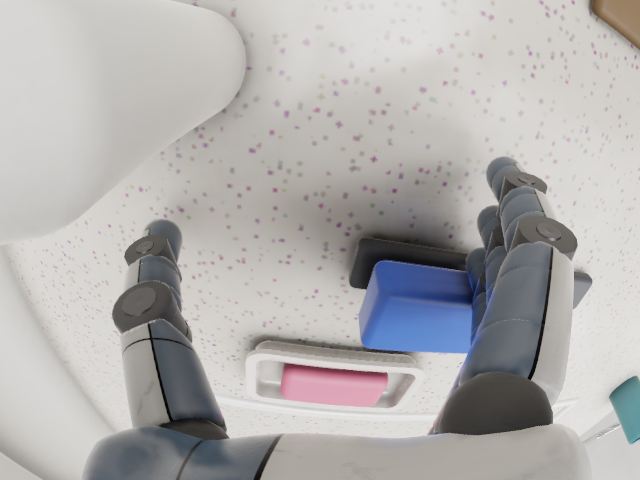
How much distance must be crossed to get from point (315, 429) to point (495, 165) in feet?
1.024

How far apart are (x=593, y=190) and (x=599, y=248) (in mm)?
53

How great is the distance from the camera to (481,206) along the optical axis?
0.157 m

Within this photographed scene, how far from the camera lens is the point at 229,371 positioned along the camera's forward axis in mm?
246

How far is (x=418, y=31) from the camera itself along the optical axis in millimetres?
112

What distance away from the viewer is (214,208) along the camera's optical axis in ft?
0.534

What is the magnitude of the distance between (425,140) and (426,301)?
0.239 feet

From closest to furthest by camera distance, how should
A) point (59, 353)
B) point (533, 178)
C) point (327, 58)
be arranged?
point (533, 178)
point (327, 58)
point (59, 353)

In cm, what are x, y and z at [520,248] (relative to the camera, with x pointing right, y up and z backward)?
(4.7, -0.2, -6.6)

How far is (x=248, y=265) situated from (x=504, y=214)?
138 mm

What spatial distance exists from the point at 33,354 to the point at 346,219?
0.340m

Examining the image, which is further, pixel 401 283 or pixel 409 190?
pixel 409 190

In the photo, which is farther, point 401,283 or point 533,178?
point 401,283

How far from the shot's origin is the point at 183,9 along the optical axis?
7.1cm

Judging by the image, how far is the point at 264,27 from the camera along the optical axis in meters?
0.114

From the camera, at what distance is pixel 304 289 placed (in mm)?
192

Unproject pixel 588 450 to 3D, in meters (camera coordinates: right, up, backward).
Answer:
(1.900, -1.490, -1.367)

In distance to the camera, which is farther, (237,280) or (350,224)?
(237,280)

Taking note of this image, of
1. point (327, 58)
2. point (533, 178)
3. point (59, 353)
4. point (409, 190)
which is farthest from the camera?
point (59, 353)

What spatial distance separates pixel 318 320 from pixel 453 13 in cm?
18.9

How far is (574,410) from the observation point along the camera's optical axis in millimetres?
325

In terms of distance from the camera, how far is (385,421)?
0.293 metres

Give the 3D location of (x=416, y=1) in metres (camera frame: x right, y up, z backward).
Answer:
(0.040, 0.099, -0.105)
